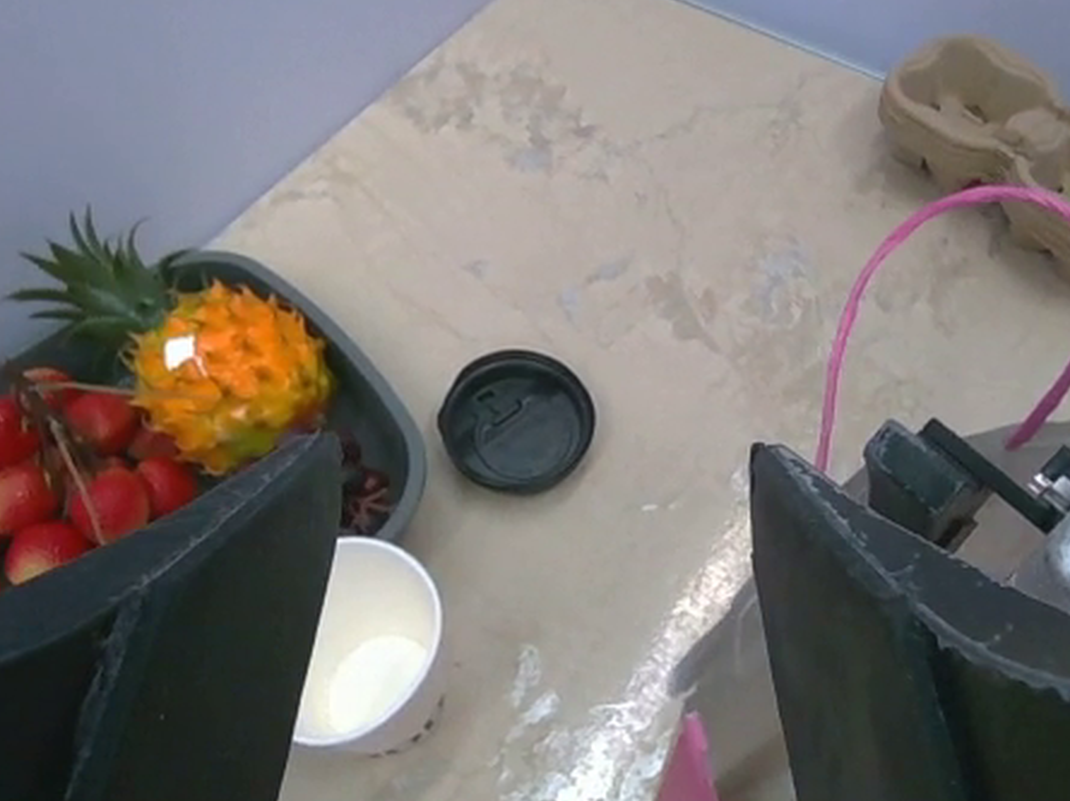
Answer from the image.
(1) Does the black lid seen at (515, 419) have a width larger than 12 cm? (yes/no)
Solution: no
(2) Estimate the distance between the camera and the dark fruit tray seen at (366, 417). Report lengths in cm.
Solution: 56.5 cm
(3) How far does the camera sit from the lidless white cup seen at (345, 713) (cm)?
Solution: 42.6 cm
